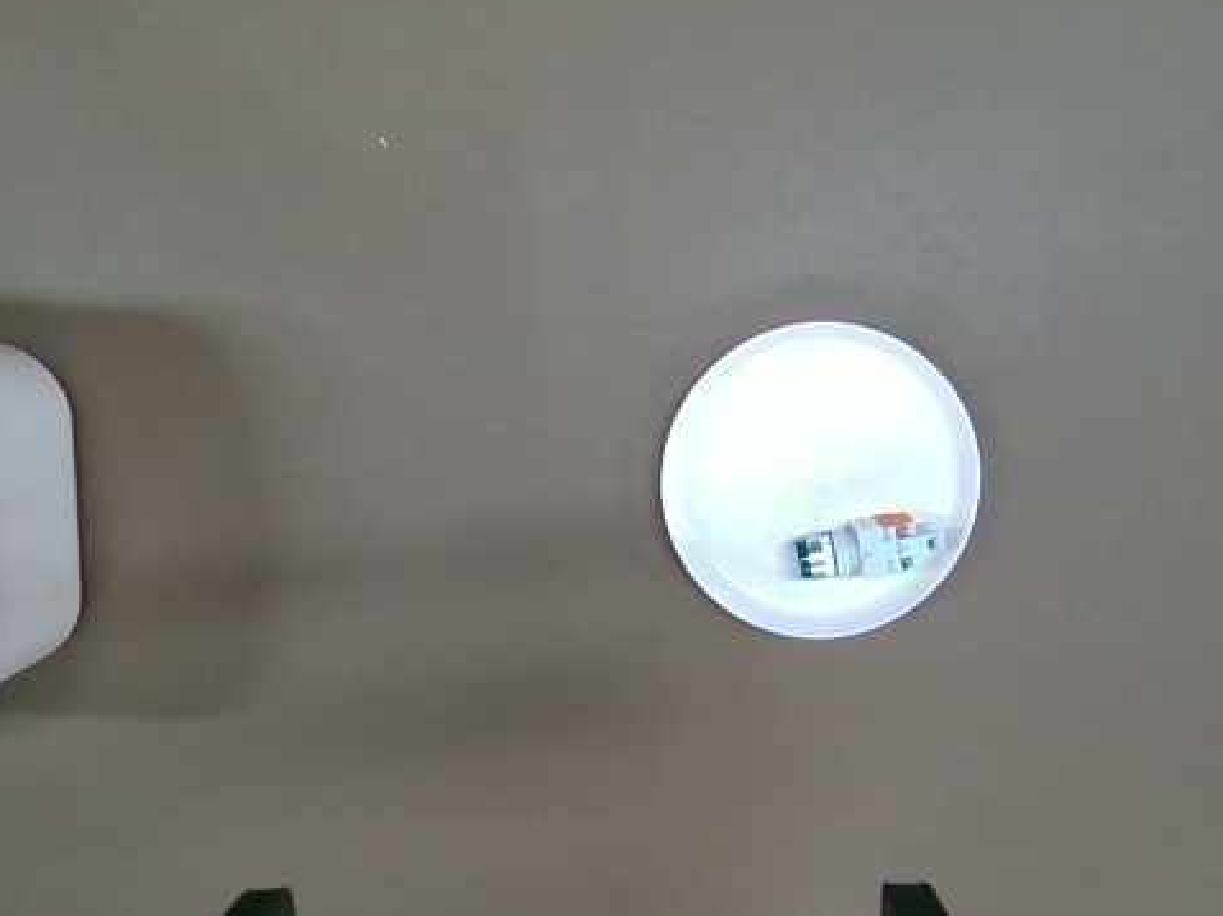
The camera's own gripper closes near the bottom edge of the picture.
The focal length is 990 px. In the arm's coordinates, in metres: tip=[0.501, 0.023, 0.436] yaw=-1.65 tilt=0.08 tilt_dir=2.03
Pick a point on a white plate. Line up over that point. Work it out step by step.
White plate: at (786, 426)
Spot straight below the gripper: (680, 531)
Gap right in the image ≈ 0.062 m
Gap up in the image ≈ 0.061 m
Image right, in the arm's axes = (cos(yaw), sin(yaw)) = (cos(-1.65), sin(-1.65)) = (-0.079, -0.997)
Image up, in the arm's axes = (-sin(yaw), cos(yaw)) = (0.997, -0.079)
Move = gap right × image right + gap up × image up = 0.062 × (-0.079, -0.997) + 0.061 × (0.997, -0.079) = (0.056, -0.067) m
Target = tip + move = (0.501, 0.023) + (0.056, -0.067) = (0.557, -0.044) m
Length of the move = √(0.056² + (-0.067)²) = 0.087 m
Already lined up (within 0.02 m)? 0.087 ≥ 0.02, so no
